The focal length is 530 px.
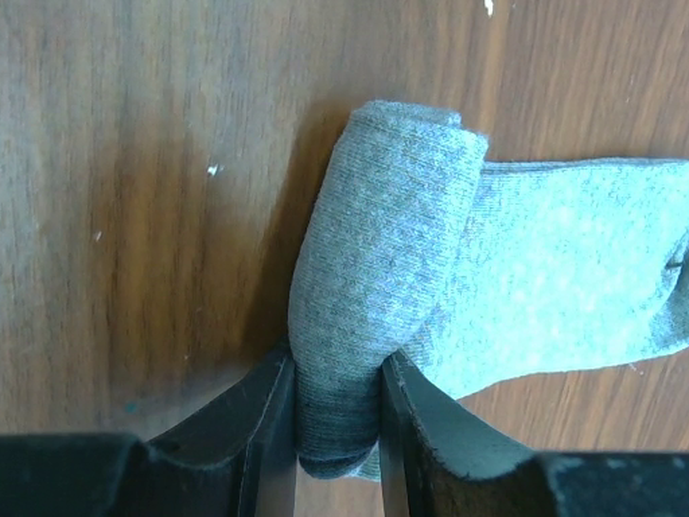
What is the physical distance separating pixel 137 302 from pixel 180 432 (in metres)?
0.057

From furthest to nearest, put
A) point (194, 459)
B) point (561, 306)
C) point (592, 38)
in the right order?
point (561, 306) → point (592, 38) → point (194, 459)

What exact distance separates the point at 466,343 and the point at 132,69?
0.409ft

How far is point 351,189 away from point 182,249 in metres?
0.045

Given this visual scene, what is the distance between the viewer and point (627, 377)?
0.768ft

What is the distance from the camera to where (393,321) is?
0.118 m

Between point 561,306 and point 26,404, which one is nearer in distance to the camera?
point 26,404

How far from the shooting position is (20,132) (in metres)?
0.108

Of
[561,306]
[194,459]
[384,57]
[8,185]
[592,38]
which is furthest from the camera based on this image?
[561,306]

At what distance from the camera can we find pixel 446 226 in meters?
0.117

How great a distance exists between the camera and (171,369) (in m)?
0.138

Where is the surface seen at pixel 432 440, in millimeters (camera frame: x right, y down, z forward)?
(13, 26, 76)

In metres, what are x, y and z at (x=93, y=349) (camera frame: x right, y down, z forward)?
(-0.061, 0.022, 0.127)

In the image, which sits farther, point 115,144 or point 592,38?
point 592,38

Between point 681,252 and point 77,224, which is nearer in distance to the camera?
point 77,224

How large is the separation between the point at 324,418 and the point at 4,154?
0.291 feet

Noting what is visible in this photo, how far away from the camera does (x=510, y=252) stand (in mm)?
170

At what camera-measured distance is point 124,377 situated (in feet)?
0.435

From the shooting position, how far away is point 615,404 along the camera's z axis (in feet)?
0.777

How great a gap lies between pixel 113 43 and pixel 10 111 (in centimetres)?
2.5

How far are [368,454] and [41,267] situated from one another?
0.089 meters

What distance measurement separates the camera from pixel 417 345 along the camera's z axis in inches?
6.27

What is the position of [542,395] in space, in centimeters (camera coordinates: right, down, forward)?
(8.0, 5.5, 21.1)
